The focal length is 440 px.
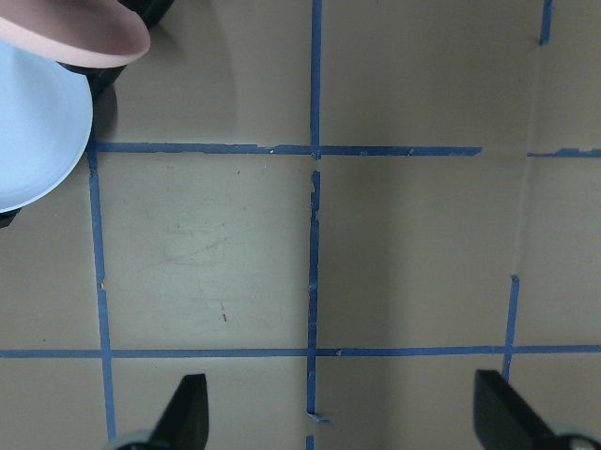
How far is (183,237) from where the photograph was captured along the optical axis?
49.0 cm

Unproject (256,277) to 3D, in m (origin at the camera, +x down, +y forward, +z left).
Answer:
(0.059, 0.503, 0.053)

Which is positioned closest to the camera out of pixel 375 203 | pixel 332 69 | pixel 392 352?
pixel 332 69

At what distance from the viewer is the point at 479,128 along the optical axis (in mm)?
479

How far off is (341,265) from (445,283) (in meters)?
0.126

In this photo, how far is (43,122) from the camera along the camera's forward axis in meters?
0.445

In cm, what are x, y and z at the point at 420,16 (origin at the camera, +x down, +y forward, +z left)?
(-22.0, 45.4, -12.2)

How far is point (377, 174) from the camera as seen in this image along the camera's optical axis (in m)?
0.485

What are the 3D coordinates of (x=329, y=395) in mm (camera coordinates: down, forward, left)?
(207, 535, -32)

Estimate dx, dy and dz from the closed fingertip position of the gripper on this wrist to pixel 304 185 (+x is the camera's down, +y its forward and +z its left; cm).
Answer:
(-10.4, 32.4, 1.1)

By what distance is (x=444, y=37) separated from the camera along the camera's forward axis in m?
0.459

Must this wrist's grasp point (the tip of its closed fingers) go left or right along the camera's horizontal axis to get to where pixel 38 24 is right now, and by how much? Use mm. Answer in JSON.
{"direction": "left", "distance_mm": 193}

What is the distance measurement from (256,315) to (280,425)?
0.484ft

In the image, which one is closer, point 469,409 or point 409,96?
point 409,96

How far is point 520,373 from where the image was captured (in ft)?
1.775

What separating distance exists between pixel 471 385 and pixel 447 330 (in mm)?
83

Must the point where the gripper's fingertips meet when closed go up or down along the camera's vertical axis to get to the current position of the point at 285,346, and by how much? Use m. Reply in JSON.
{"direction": "down", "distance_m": 0.086}

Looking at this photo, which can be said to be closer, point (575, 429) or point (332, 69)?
point (332, 69)

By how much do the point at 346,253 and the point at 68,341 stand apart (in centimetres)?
34.1

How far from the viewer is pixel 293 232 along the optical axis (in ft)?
1.621

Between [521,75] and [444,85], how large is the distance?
8.5 centimetres

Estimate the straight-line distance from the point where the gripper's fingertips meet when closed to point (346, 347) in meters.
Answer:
0.377

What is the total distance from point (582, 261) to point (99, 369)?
23.12 inches

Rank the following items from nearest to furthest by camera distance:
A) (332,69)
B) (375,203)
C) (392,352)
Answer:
(332,69) → (375,203) → (392,352)

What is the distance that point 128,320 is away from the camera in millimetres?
505

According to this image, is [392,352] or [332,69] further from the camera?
[392,352]

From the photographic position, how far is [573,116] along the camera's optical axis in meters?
0.481
